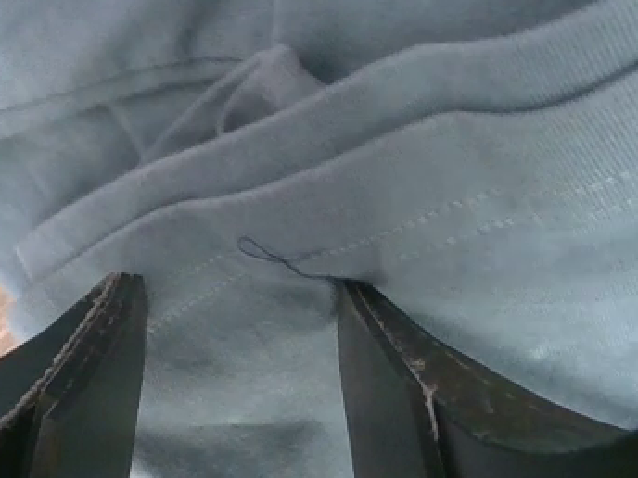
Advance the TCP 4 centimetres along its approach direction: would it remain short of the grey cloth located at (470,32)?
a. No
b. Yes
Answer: a. No
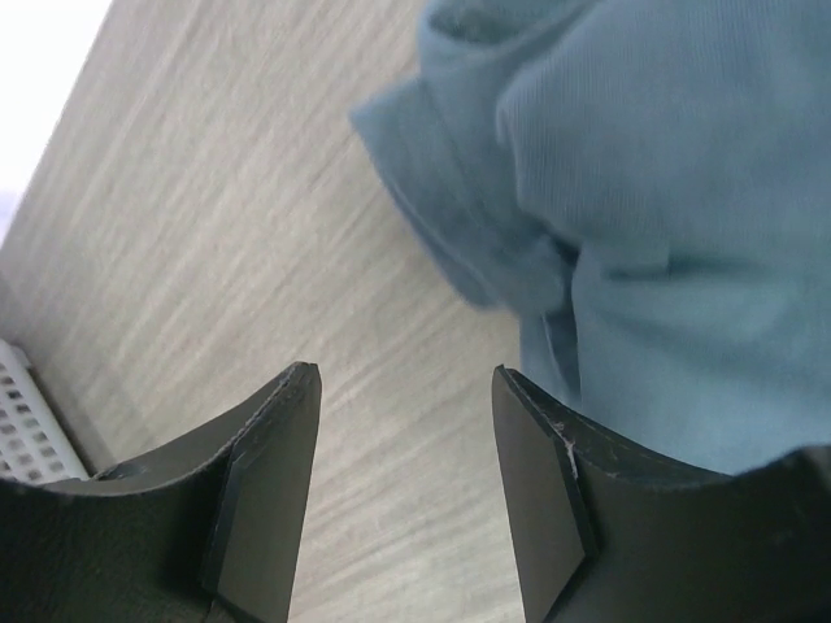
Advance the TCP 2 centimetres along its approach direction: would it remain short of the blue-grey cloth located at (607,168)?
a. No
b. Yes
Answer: b. Yes
